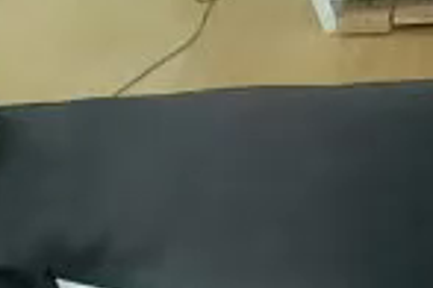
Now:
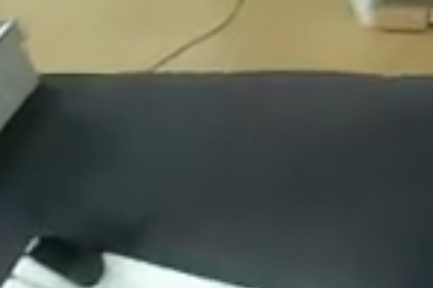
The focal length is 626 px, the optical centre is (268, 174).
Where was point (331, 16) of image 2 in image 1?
[296, 25]
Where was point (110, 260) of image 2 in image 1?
[63, 286]
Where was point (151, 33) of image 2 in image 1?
[119, 55]
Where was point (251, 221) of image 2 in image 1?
[196, 240]
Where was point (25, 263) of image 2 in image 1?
out of view
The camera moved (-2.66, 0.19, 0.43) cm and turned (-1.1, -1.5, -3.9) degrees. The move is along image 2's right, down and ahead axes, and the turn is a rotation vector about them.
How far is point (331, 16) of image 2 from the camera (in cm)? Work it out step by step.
Match in image 1: (296, 25)
Lens distortion: too large to triangulate
Estimated depth ≈ 194.0 cm
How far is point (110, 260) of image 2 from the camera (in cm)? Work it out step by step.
Match in image 1: (63, 286)
Lens distortion: too large to triangulate
Estimated depth ≈ 39.3 cm
